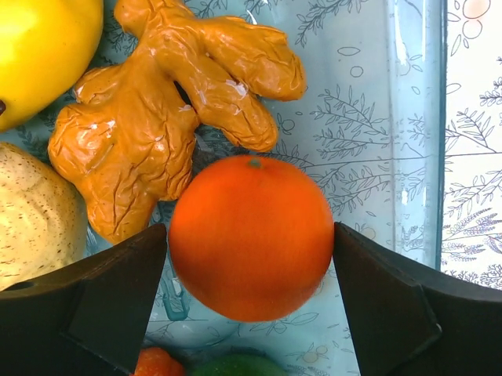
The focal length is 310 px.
- Suppose I flip the picture like a mirror. Where does the glossy round orange at (252, 230) land relative to the brown ginger root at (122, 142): right or left?
- left
- As the camera sees it, on which side, right or left, is the yellow fruit at (49, 37) free to be touched without a sideways swipe also catching the glossy round orange at (252, 230)?
- left
- Which half of the photo should I crop off to remove the brown ginger root, left or right?
- left
- Would turning the camera right reduce the error in centring the yellow fruit at (49, 37)?
- no
